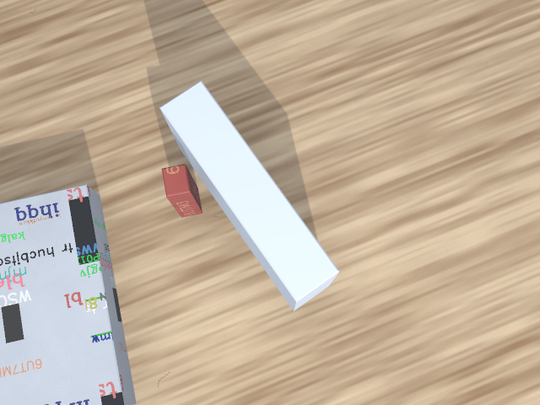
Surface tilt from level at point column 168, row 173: 2°
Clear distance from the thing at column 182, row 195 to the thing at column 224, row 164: 5 mm
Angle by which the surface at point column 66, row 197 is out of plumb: 90°
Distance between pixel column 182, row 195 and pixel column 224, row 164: 37 mm
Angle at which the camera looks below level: 77°
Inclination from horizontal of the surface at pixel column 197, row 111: 0°
